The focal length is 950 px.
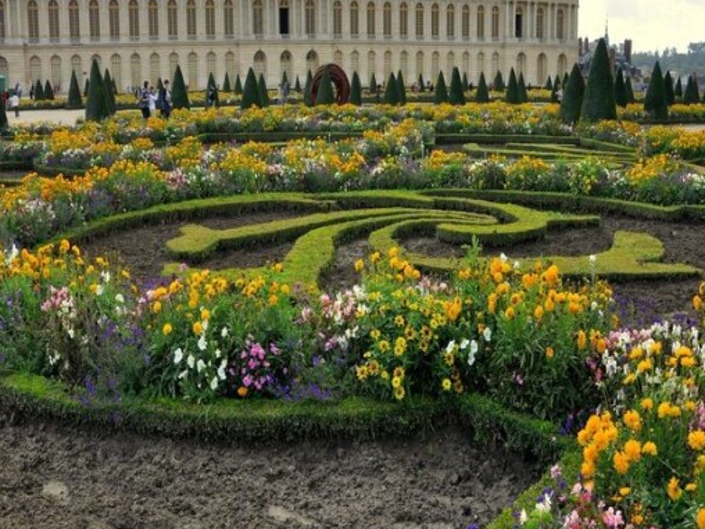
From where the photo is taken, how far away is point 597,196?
11.8m

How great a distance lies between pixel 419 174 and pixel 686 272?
16.4 ft

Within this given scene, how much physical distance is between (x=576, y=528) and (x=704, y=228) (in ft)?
27.0

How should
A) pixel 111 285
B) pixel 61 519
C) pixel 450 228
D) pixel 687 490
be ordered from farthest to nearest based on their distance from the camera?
1. pixel 450 228
2. pixel 111 285
3. pixel 61 519
4. pixel 687 490

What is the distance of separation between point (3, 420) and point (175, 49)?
206 ft

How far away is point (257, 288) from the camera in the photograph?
18.9 ft

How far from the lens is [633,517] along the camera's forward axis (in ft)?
9.92

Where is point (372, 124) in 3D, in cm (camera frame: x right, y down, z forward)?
(46, -317, 2143)

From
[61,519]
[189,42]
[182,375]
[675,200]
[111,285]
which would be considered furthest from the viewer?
[189,42]

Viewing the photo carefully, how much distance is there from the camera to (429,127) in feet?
63.1

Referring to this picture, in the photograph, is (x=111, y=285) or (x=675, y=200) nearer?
(x=111, y=285)

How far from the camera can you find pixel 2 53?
61.7 m

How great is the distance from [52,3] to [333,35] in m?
19.2

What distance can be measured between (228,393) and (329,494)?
105 cm

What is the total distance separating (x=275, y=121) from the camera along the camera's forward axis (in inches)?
866

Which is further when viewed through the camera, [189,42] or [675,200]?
[189,42]

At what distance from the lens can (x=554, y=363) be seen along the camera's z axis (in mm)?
4847

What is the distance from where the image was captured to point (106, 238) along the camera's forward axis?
34.0 feet

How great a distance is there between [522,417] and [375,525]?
1031 mm

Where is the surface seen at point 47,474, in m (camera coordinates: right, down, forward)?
(-1.57, 1.08, 4.93)

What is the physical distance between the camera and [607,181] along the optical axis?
11844mm

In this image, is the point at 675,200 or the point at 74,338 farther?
the point at 675,200

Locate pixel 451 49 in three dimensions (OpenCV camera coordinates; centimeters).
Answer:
(742, -1608, 7055)
